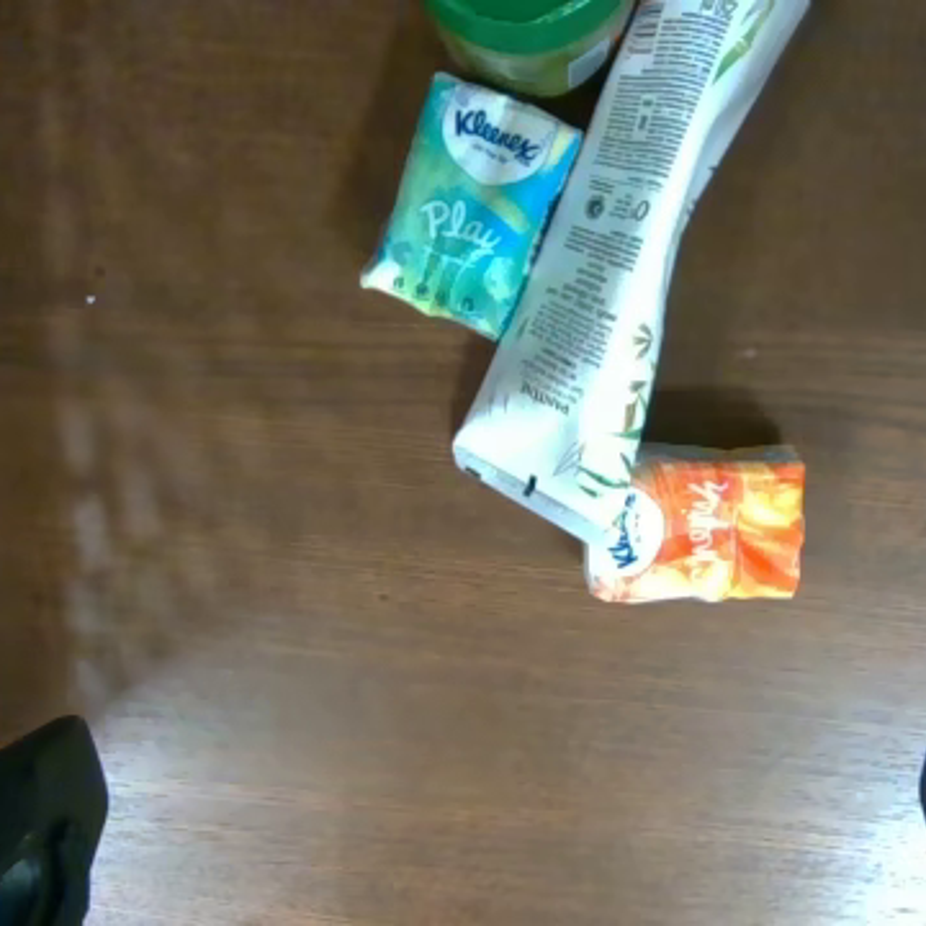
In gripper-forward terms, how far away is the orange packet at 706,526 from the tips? 18.1cm
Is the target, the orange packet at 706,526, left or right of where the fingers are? right
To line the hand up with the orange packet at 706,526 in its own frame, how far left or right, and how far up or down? right 6.5cm, down 7.5cm
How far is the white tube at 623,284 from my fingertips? 18.5cm
